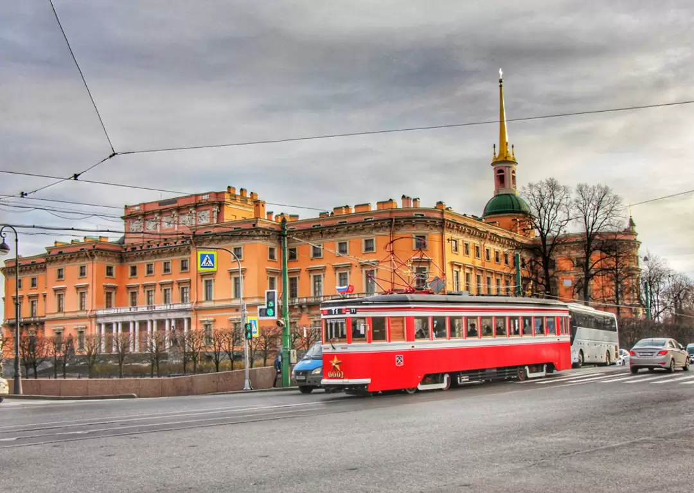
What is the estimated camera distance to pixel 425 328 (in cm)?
2502

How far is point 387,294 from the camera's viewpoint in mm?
25281

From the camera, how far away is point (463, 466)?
9922 millimetres

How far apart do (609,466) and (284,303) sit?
23866 millimetres

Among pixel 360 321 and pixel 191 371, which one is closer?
pixel 360 321

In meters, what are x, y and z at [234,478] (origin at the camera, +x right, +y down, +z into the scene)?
(-1.35, 2.78, 9.41)

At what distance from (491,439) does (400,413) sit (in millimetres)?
5037

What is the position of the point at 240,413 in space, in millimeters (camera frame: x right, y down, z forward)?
(-2557, 3992, 18734)

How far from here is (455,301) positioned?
26453mm

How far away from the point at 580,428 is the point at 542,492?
5669 millimetres

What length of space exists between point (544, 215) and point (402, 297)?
1600 inches

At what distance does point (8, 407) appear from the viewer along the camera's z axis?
2531cm

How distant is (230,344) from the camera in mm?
58562

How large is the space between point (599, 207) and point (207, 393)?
4069cm

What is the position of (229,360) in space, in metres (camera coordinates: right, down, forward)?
(-9.44, 9.15, 63.09)

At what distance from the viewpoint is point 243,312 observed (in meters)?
39.2

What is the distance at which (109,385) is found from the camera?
1298 inches

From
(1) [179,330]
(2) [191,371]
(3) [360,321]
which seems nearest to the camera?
(3) [360,321]

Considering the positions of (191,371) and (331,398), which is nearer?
(331,398)

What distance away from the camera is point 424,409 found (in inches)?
715

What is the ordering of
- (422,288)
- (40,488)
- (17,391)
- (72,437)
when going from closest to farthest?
(40,488) → (72,437) → (422,288) → (17,391)

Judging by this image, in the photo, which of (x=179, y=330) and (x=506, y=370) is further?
(x=179, y=330)

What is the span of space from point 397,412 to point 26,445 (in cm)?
800
